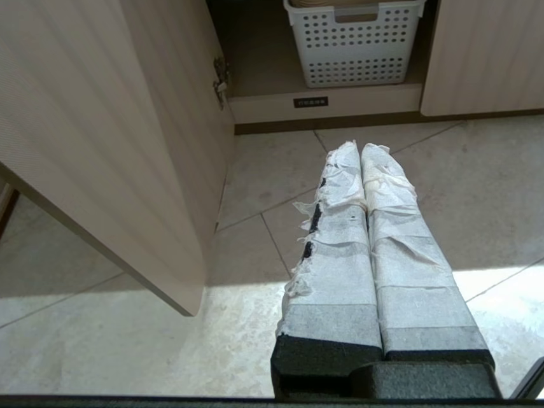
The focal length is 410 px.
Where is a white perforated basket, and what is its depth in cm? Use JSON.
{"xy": [354, 52], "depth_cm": 81.0}
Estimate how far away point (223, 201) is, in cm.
84.8
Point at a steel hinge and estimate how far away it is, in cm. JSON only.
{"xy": [221, 66], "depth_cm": 79.7}
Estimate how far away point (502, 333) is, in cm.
67.5
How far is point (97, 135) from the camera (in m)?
0.423
